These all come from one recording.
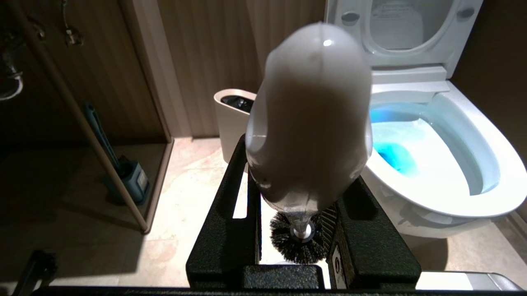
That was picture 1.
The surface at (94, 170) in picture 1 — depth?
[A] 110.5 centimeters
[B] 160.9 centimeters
[A]
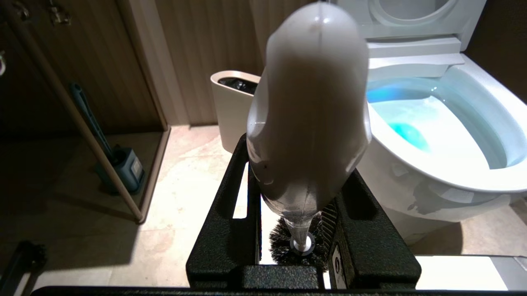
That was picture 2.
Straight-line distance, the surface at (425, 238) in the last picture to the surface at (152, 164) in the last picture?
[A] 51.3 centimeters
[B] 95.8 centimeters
[B]
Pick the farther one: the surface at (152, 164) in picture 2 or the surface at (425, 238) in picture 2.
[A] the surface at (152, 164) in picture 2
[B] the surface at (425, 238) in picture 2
[A]
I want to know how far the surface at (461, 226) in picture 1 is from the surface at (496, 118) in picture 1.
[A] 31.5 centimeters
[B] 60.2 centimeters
[B]
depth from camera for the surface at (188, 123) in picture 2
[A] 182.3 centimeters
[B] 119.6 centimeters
[B]
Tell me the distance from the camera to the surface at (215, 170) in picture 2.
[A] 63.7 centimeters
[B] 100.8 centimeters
[B]
